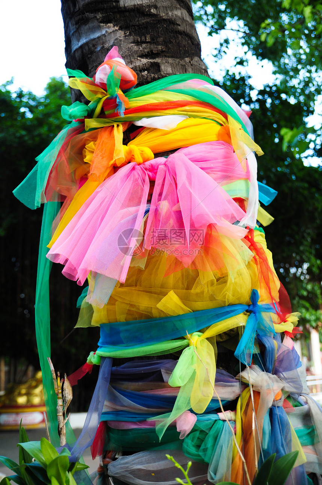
[request] Say the depth of the green fabric @ (46, 326). Measure in cm. A rough figure will do. Digits only.
[reply] 162
[request] Estimate how far from the lens the blue fabric @ (182, 326) is. Measure in cm. A rough figure will do. Digits only.
[reply] 140
[request] I'd like the distance from the camera to the fabric knot @ (255, 327). Measure in cm. A rough figure will do. Digits only.
[reply] 143
